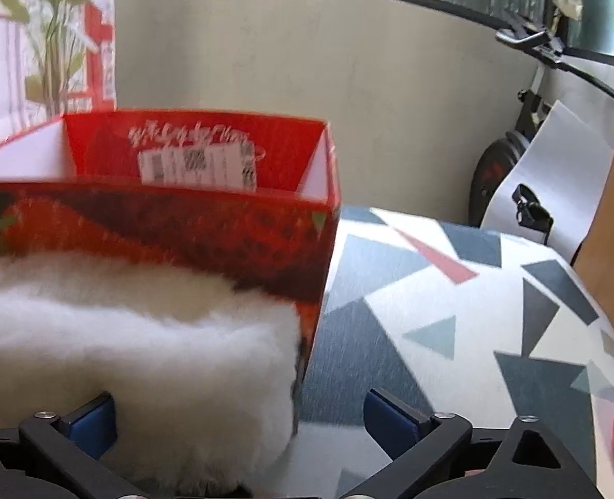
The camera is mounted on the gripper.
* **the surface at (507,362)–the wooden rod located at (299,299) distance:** no wooden rod in view
* **range to the grey wall located at (368,69):** 151 centimeters
* **depth reading for the surface at (420,451):** 7 centimeters
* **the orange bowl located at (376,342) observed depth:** no orange bowl in this image
* **red box visible:** YES
